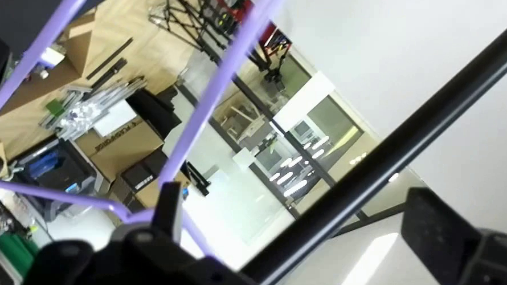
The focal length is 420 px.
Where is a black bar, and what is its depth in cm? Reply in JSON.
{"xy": [392, 153], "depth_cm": 26.9}
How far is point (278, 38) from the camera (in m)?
2.922
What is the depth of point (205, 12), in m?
3.436
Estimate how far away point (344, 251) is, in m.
3.840
